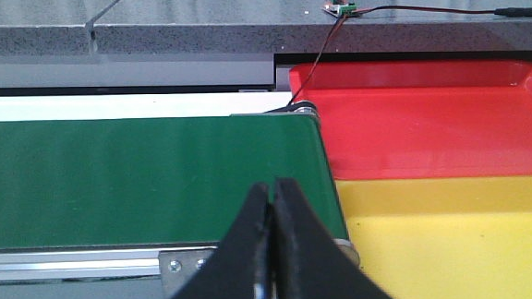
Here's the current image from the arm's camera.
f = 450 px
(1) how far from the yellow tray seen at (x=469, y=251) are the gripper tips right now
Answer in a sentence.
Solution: The gap is 27.3cm.
